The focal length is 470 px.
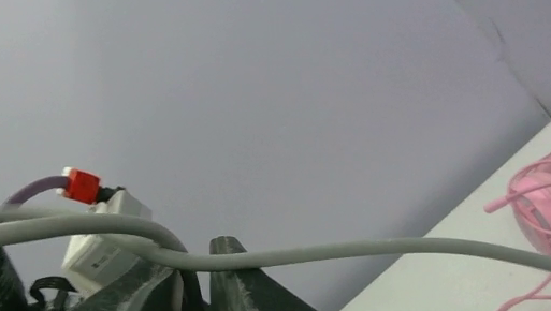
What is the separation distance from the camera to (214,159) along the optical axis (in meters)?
0.741

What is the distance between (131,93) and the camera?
2.311 ft

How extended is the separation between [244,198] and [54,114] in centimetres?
32.9

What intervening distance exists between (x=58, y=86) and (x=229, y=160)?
28.9 centimetres

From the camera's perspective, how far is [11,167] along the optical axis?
2.241ft

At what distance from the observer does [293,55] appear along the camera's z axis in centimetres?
74.2

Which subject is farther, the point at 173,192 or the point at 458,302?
the point at 173,192

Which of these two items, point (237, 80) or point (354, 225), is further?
point (354, 225)

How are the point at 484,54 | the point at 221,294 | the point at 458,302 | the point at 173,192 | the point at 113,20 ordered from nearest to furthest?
the point at 221,294
the point at 458,302
the point at 113,20
the point at 173,192
the point at 484,54

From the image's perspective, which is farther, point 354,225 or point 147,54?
point 354,225

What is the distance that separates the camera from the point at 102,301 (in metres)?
0.083

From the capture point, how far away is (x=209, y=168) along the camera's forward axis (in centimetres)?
74.2

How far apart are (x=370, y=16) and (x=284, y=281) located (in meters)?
0.444

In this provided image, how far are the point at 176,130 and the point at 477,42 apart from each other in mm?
490

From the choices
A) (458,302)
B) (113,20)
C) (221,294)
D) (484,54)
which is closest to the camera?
(221,294)

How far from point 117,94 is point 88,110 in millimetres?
52

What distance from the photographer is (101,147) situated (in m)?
0.706

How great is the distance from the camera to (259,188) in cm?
76.1

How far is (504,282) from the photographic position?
0.593 meters

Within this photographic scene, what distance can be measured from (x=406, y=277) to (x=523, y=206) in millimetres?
242

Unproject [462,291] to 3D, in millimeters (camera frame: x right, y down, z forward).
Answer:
(237, 175, 628)

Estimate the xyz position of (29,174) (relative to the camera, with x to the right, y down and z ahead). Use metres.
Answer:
(-0.389, 0.028, 0.689)

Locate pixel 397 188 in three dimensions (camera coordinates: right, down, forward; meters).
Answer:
(0.197, 0.055, 0.802)
